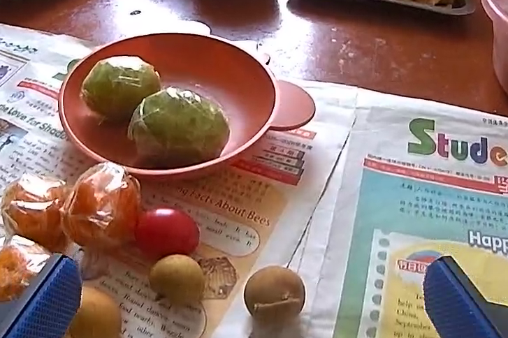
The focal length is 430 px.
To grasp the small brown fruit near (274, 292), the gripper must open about 2.5 cm.
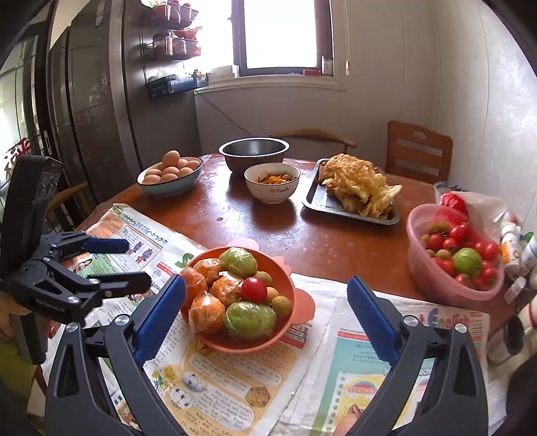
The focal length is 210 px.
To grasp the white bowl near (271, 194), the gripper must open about 10.0 cm.
